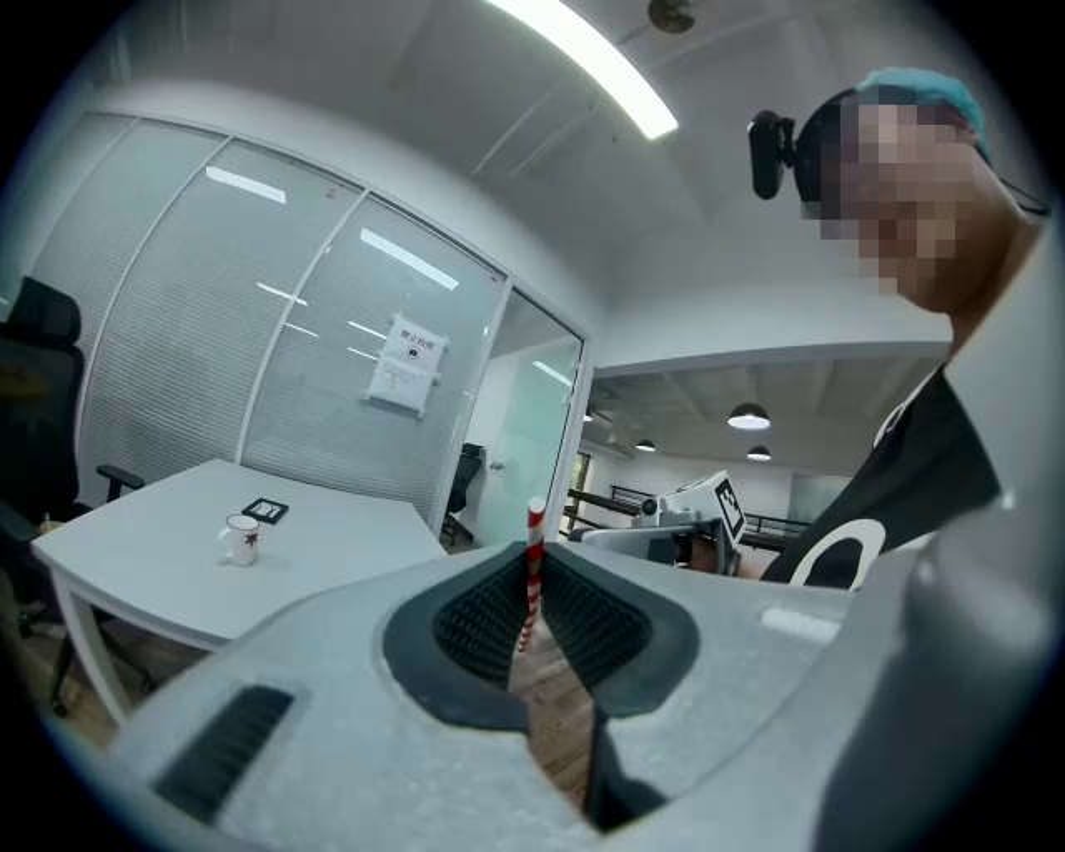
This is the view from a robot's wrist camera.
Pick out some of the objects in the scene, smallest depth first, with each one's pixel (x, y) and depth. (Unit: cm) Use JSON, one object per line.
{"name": "white paper sign", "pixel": [395, 381], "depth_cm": 123.6}
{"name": "white paper sign", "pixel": [410, 343], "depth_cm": 127.4}
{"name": "black pendant lamp", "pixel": [749, 416], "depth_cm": 248.8}
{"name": "black office chair", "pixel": [471, 460], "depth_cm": 286.4}

